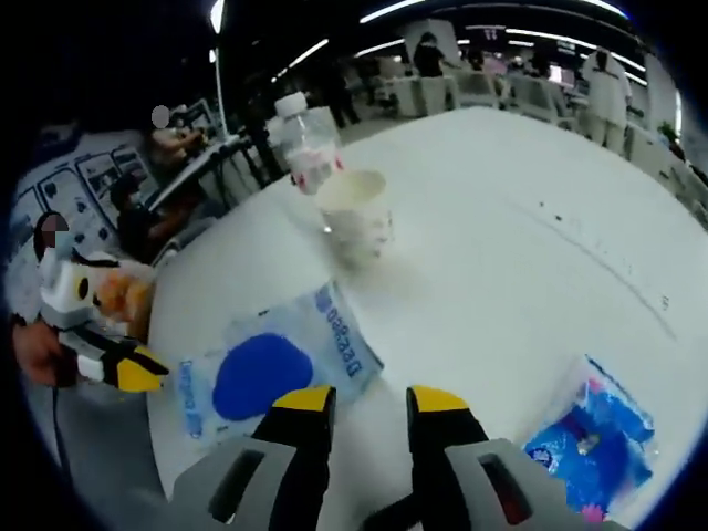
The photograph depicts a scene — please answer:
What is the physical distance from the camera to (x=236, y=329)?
22.3cm

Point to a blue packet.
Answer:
(597, 438)

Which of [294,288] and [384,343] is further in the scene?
[294,288]

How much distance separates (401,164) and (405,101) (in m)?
3.452

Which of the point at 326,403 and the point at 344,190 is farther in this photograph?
the point at 344,190

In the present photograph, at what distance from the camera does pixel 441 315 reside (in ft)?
0.607

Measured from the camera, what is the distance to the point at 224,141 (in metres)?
0.388

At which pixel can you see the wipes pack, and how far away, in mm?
(267, 371), 179 mm

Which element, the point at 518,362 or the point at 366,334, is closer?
the point at 518,362

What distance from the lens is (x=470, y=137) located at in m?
0.424

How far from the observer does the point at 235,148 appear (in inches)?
16.60

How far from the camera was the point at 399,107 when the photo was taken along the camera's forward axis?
292.3cm

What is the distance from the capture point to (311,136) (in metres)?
0.205

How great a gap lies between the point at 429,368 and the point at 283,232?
0.895 ft

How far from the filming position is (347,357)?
0.162 m

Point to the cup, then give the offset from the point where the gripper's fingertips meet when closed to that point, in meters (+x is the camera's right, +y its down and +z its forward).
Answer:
(356,210), offset (-0.017, -0.106, 0.047)

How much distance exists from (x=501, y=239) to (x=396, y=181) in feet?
0.634

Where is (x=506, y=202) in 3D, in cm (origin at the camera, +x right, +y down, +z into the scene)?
(18.3, -9.7, 25.5)

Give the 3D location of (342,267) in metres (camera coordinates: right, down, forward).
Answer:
(-0.024, -0.011, 0.249)

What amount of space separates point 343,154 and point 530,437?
588 millimetres
